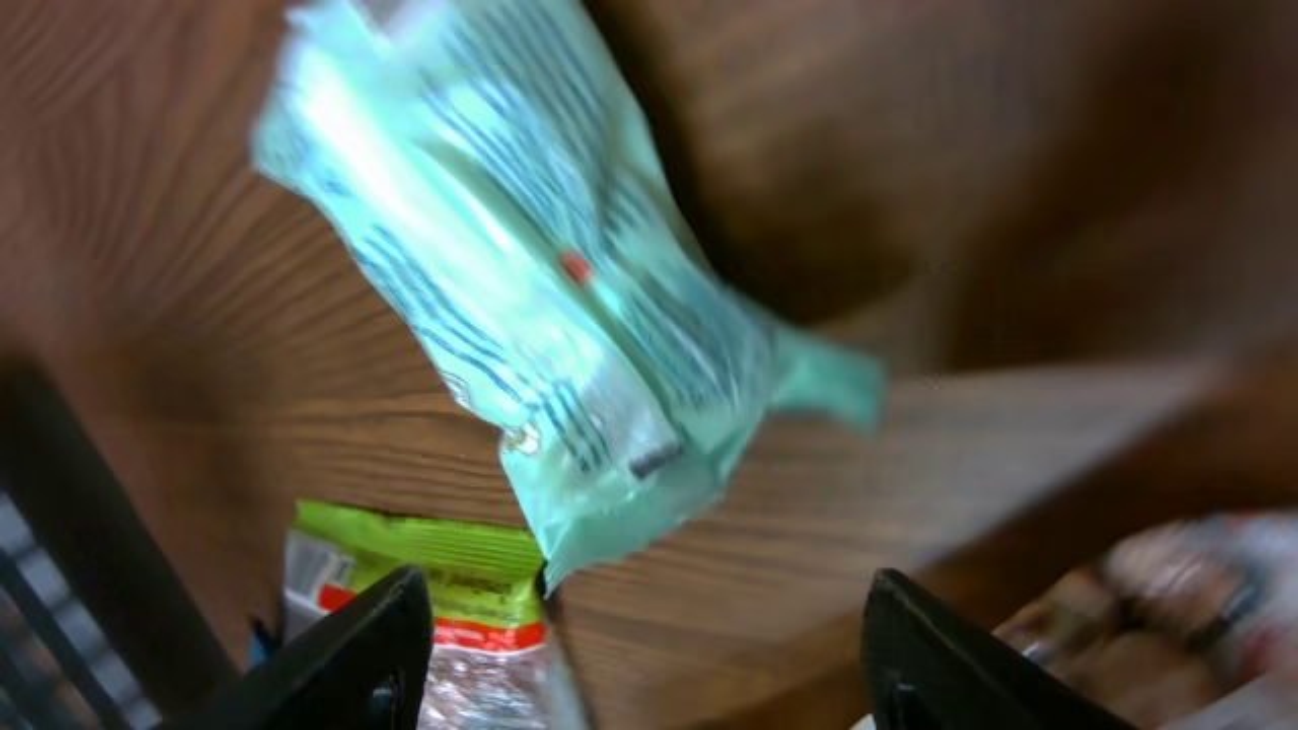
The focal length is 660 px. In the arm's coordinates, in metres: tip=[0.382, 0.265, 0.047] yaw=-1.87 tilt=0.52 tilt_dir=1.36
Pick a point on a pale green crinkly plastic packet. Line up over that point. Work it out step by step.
Pale green crinkly plastic packet: pixel (453, 130)
Where the gripper would land: (719, 496)
Offset right in the image: about -0.042 m
Offset up in the image: about 0.060 m
Image right, in the arm's axes = (cos(yaw), sin(yaw)) = (cos(-1.87), sin(-1.87)) = (-0.295, -0.956)
Image up, in the arm's axes = (-sin(yaw), cos(yaw)) = (0.956, -0.295)
Move = offset right * image right + offset up * image up = -0.042 * (-0.295, -0.956) + 0.060 * (0.956, -0.295) = (0.070, 0.022) m
Target = tip + move = (0.382, 0.265) + (0.070, 0.022) = (0.452, 0.287) m
Length of the move = sqrt(0.070^2 + 0.022^2) = 0.073 m
Lined up already (within 0.02 m)? 0.073 >= 0.02, so no
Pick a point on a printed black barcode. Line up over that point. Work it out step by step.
Printed black barcode: pixel (317, 564)
Where the gripper would land: (719, 496)
Offset right in the image: about -0.162 m
Offset up in the image: about -0.105 m
Image right, in the arm's axes = (cos(yaw), sin(yaw)) = (cos(-1.87), sin(-1.87)) = (-0.295, -0.956)
Image up, in the arm's axes = (-sin(yaw), cos(yaw)) = (0.956, -0.295)
Move = offset right * image right + offset up * image up = -0.162 * (-0.295, -0.956) + (-0.105) * (0.956, -0.295) = (-0.053, 0.186) m
Target = tip + move = (0.382, 0.265) + (-0.053, 0.186) = (0.329, 0.451) m
Length of the move = sqrt((-0.053)^2 + 0.186^2) = 0.193 m
Lined up already (within 0.02 m)? 0.193 >= 0.02, so no
